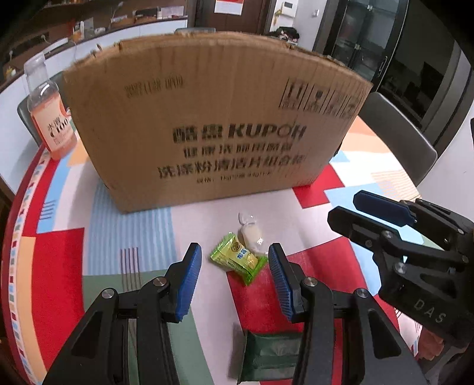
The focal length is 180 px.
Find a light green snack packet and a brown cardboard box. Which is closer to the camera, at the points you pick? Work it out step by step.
Light green snack packet: pixel (229, 253), depth ≈ 15.3 cm
Brown cardboard box: pixel (178, 119), depth ≈ 10.0 cm
Comparison: 10.0 < 15.3
Closer to the camera: brown cardboard box
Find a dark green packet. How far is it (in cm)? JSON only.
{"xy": [270, 356], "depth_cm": 10.6}
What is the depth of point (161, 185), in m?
0.148
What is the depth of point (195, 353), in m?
0.109
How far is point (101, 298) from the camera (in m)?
0.059
